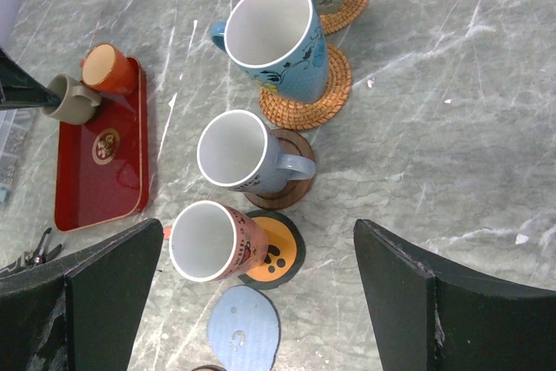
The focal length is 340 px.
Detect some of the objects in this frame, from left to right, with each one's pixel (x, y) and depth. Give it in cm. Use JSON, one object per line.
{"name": "red tray", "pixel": [103, 172], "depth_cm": 48.2}
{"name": "orange cup", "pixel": [105, 69], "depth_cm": 44.4}
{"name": "orange patterned mug", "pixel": [209, 240], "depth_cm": 31.8}
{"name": "light blue mug", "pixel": [236, 151], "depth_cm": 32.0}
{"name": "light blue coaster", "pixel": [244, 331], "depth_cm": 34.2}
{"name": "blue floral mug", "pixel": [280, 45], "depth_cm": 32.8}
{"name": "brown wooden coaster", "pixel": [282, 112], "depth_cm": 37.7}
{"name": "black and orange coaster", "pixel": [286, 252], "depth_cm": 34.2}
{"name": "brown wooden coaster", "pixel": [291, 142], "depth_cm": 36.3}

